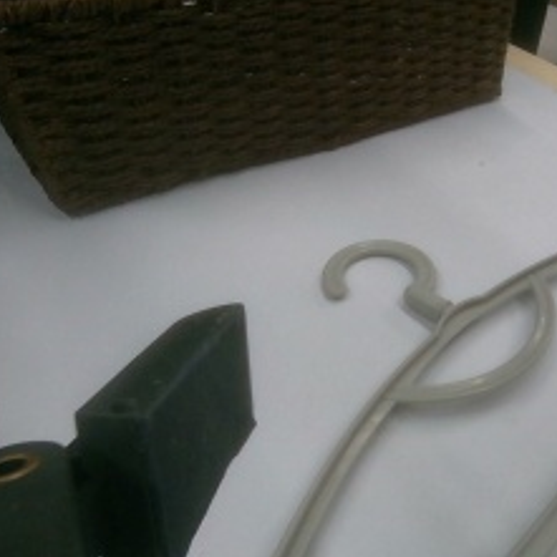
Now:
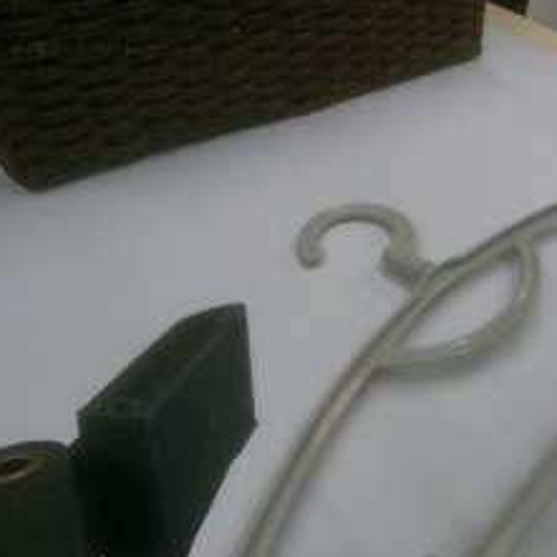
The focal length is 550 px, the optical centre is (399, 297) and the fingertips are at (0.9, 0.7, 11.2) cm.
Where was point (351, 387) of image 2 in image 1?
[373, 421]
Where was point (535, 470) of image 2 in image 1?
[548, 507]
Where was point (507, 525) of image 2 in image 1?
out of view
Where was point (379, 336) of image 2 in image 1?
[400, 372]
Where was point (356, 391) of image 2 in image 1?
[377, 426]
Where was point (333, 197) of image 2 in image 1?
[358, 234]
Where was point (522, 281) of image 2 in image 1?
[538, 322]
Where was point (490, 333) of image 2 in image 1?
[506, 373]
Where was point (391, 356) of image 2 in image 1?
[412, 392]
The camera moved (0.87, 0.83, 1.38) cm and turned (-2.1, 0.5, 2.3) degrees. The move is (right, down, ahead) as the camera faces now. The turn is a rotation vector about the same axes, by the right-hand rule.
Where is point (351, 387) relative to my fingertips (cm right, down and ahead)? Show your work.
Match in image 1: (373, 421)
Lens distortion: small
With the camera's turn undone = (373, 421) rotated by (2.1, -0.5, -2.3) degrees = (373, 401)
Disparity in x = 373 - 351 = 22 px
Pixels from centre = 373 - 399 = -26 px
Depth = (focal length * move right - pixels from centre * move ahead) / disparity = (550 * 0.87 - (-26) * 1.38) / 22 = (478.5 - (-35.88)) / 22 = 514.38 / 22 = 23.4 cm
Right of the camera = (x - centre x) * depth / focal length = (351 - 399) * 23.4 / 550 = -2.0 cm
Down from the camera = (y - centre y) * depth / focal length = (387 - 297) * 23.4 / 550 = 3.8 cm
Offset = (right, down, depth) - fingertips = (-2.0, 3.8, 23.4) - (0.9, 0.7, 11.2) = (-2.9, 3.1, 12.2) cm
Between the fingers? no
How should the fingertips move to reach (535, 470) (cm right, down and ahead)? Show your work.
Match in image 1: (548, 507)
Lens distortion: small
With the camera's turn undone = (548, 507) rotated by (2.1, -0.5, -2.3) degrees = (549, 478)
Disparity in x = 549 - 535 = 14 px
Pixels from centre = 549 - 399 = 150 px
Depth = (focal length * move right - pixels from centre * move ahead) / disparity = (550 * 0.87 - 150 * 1.38) / 14 = (478.5 - 207) / 14 = 271.5 / 14 = 19.4 cm
Right of the camera = (x - centre x) * depth / focal length = (535 - 399) * 19.4 / 550 = 4.8 cm
Down from the camera = (y - centre y) * depth / focal length = (470 - 297) * 19.4 / 550 = 6.1 cm
Offset = (right, down, depth) - fingertips = (4.8, 6.1, 19.4) - (0.9, 0.7, 11.2) = (3.9, 5.4, 8.2) cm
Between the fingers? no
